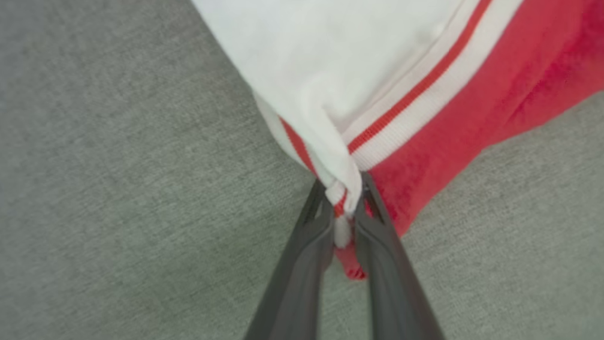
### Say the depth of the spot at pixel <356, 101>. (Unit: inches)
3.7

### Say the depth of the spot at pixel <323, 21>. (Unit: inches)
3.5

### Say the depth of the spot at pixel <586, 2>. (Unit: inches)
3.3

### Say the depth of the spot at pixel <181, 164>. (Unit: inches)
4.3

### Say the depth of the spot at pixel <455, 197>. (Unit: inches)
4.2

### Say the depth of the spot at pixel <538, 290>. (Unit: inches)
4.6

